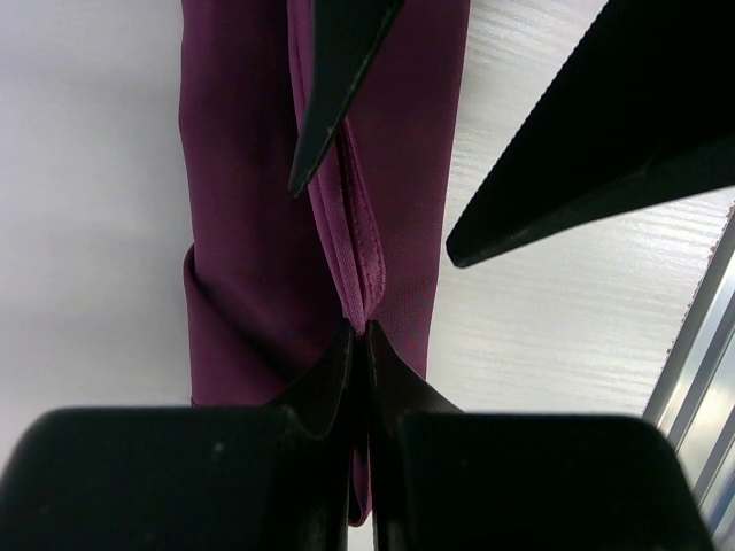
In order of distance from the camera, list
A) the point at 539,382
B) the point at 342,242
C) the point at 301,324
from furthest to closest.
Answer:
the point at 539,382 > the point at 301,324 > the point at 342,242

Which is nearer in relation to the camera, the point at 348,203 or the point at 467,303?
the point at 348,203

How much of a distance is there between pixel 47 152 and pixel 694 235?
0.265 m

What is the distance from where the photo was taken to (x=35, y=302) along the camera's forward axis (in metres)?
0.172

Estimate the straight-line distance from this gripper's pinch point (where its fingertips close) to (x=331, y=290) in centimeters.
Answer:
1.8

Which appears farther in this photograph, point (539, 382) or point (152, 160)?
point (539, 382)

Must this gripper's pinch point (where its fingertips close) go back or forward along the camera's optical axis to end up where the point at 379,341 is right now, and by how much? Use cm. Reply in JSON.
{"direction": "back", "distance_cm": 2.5}

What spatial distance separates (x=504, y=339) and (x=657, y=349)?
0.079m

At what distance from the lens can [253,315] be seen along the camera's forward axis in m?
0.151

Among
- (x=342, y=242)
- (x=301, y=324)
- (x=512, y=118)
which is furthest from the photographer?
(x=512, y=118)

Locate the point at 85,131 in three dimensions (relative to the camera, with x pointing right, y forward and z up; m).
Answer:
(-0.100, 0.158, 0.052)

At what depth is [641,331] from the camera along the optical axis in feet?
0.692

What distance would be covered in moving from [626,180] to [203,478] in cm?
8.3

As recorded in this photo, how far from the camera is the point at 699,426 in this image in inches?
9.08

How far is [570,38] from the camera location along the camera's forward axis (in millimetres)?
171

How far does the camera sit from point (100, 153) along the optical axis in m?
0.161

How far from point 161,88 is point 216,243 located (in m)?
0.062

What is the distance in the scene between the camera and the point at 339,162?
0.136 m

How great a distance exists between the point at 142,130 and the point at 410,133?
0.314 feet

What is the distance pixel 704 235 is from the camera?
20.1cm

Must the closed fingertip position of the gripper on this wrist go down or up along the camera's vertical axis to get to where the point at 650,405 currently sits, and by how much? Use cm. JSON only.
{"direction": "down", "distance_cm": 4.6}

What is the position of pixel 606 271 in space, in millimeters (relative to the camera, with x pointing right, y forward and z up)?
(106, 200, 3)

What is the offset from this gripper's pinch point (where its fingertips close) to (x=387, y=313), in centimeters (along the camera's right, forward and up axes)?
(1.0, 1.0, 0.6)

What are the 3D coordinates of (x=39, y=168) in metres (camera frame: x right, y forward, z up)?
(-0.118, 0.159, 0.039)

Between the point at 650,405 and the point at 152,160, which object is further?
the point at 650,405

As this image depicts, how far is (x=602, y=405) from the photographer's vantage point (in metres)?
0.220

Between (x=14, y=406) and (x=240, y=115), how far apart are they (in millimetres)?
153
